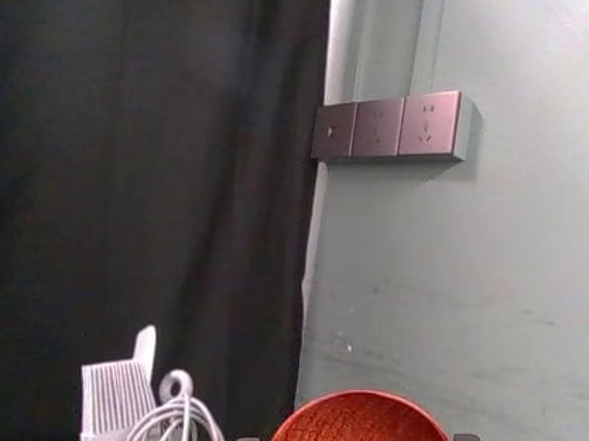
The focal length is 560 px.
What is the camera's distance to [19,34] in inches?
29.41

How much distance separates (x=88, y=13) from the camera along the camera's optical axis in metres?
0.787

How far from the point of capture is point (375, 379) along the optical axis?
82.1 centimetres

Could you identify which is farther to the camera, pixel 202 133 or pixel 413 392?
pixel 202 133

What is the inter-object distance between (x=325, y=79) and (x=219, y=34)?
0.189m

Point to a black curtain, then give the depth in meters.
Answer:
[137,168], 0.831 meters

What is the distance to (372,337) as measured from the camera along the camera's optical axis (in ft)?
2.749

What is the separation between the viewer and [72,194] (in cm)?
79.5

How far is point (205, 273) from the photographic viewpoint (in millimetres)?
886

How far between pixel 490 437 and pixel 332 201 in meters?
0.438

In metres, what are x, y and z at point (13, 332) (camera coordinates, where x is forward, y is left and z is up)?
(0.771, 0.387, -0.155)

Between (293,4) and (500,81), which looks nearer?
(500,81)

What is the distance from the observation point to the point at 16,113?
2.472ft

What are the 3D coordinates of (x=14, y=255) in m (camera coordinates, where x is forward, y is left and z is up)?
(0.767, 0.379, -0.048)

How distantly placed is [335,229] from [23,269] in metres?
0.466

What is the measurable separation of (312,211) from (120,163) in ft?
1.026

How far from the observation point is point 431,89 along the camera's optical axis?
0.820 m

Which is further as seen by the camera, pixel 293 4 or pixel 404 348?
pixel 293 4
